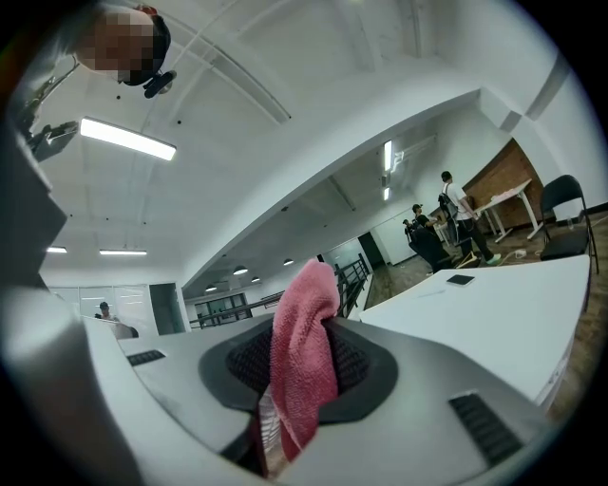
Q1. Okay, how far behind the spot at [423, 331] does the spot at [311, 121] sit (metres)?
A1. 1.36

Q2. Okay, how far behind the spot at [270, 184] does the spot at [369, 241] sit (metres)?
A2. 3.65

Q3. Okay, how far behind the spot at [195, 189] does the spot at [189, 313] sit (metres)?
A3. 2.43

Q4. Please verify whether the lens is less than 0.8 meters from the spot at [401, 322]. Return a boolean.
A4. True

